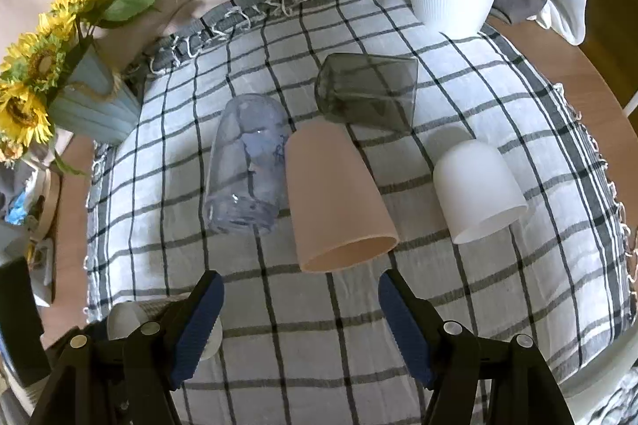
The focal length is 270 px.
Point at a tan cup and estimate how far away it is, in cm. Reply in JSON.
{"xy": [341, 221], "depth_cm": 17.0}
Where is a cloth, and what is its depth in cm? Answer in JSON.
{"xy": [307, 372], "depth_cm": 20.3}
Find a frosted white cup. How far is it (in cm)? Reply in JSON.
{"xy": [478, 191], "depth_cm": 15.6}
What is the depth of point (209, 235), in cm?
27.2
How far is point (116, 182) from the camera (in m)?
0.351
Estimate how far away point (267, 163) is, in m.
0.218
